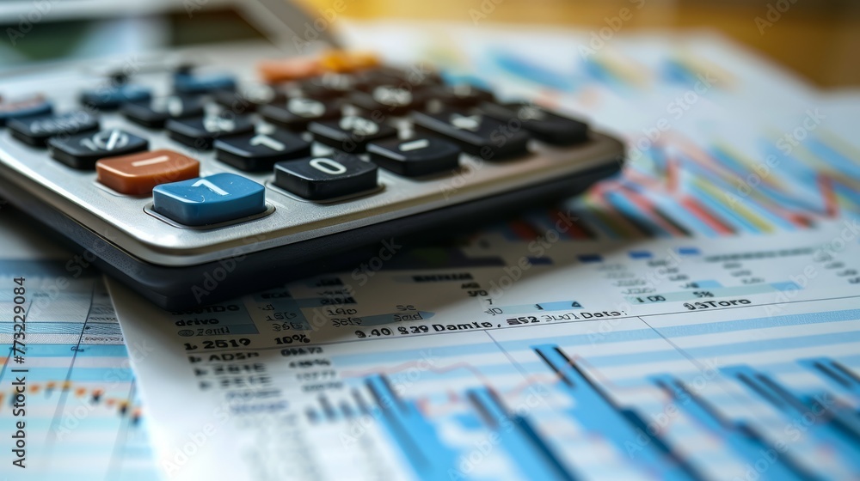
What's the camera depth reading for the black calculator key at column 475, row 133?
7.8in.

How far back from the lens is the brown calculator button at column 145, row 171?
6.9in.

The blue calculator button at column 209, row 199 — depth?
6.5in.

